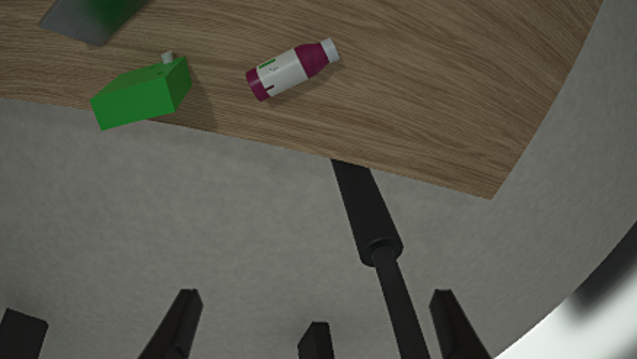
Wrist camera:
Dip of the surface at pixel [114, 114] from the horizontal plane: 0°
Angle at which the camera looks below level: 54°
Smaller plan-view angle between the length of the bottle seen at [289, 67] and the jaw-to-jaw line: 24°
